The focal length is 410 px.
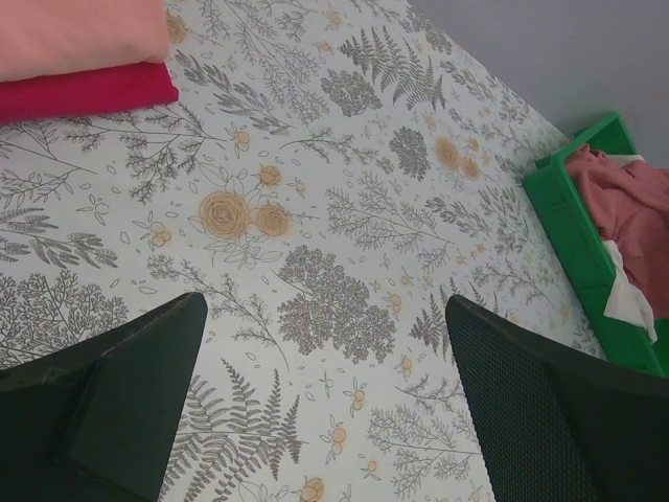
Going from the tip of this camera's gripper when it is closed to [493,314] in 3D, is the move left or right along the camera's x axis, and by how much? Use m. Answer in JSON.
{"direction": "right", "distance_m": 0.051}

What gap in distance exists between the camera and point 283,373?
315mm

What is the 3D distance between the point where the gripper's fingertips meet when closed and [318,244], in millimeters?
210

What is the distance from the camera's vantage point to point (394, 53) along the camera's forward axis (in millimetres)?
470

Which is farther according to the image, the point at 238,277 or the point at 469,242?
the point at 469,242

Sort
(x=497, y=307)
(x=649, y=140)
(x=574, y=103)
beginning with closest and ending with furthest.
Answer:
(x=497, y=307), (x=574, y=103), (x=649, y=140)

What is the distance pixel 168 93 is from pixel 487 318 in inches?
11.09

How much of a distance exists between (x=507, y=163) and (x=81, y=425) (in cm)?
57.1

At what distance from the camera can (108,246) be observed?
0.27 m

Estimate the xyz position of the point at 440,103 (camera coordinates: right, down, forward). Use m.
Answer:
(0.139, -0.184, 0.496)

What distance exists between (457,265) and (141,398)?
395mm

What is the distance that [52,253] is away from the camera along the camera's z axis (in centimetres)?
25.3

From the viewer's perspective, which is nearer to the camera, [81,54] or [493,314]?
[493,314]

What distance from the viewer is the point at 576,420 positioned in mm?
72

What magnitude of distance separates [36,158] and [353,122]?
0.27 m

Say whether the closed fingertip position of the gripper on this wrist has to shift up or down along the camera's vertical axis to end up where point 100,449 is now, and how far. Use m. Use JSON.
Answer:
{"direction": "down", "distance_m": 0.022}

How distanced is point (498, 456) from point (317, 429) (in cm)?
23.7

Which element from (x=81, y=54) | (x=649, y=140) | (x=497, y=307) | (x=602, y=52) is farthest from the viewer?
(x=649, y=140)

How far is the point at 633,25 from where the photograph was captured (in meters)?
0.51

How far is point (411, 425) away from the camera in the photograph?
0.37 meters

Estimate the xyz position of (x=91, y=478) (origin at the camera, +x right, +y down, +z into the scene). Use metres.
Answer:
(-0.046, 0.044, 0.080)

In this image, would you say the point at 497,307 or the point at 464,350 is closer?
the point at 464,350

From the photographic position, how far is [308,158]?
14.66 inches

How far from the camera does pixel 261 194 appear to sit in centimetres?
34.0

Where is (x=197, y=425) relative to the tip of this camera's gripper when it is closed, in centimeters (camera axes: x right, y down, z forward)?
(-8.6, 9.7, 12.5)

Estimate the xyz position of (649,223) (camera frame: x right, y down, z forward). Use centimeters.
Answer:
(45.9, -4.5, 57.5)

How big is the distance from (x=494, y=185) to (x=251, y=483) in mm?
432
